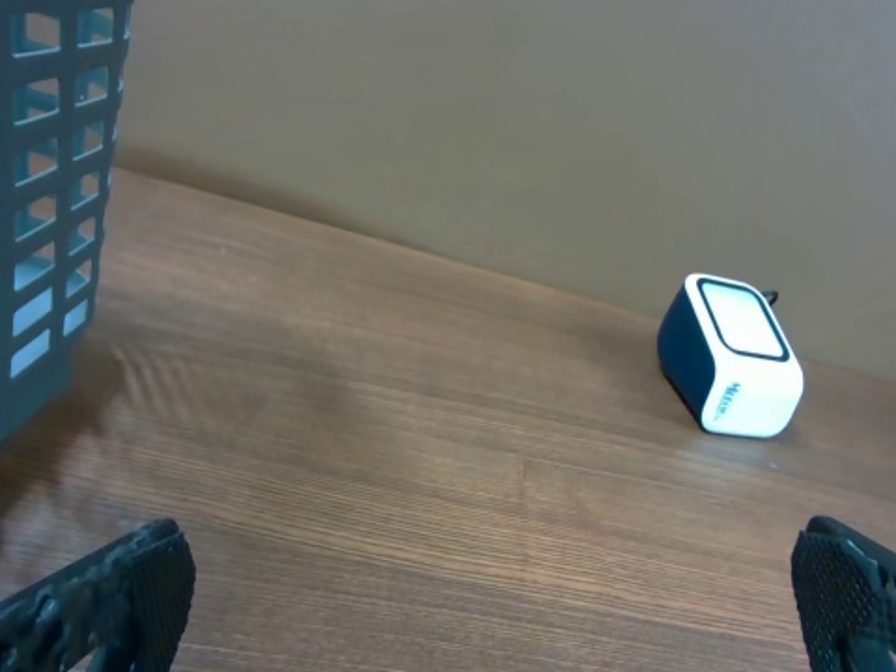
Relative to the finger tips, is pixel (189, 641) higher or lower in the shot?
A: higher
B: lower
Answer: B
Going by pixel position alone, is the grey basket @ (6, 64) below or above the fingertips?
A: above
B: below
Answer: A
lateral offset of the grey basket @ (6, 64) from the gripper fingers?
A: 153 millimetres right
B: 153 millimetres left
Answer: B
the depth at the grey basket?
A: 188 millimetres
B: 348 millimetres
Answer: A
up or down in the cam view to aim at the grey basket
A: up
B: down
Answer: A
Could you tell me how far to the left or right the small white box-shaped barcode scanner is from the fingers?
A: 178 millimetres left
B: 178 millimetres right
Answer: B
